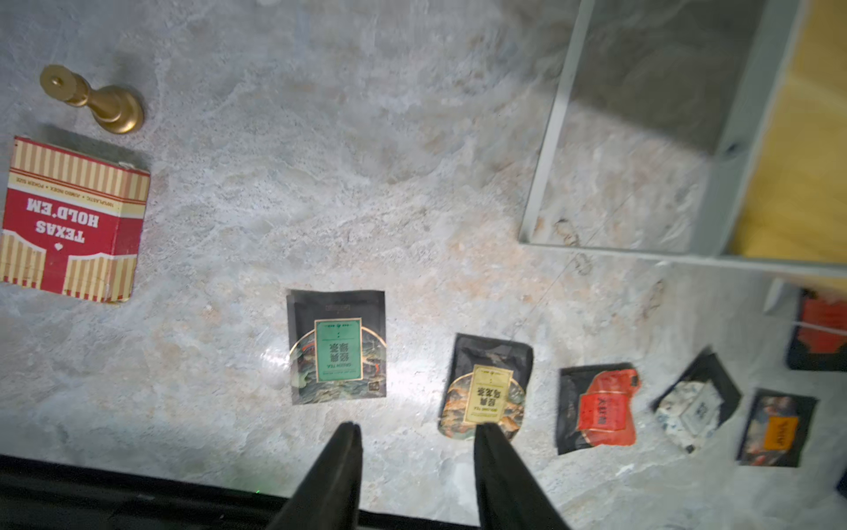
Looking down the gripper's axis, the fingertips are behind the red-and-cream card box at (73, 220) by 0.13m.
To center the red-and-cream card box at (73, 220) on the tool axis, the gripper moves 0.23m to the left and 0.03m up.
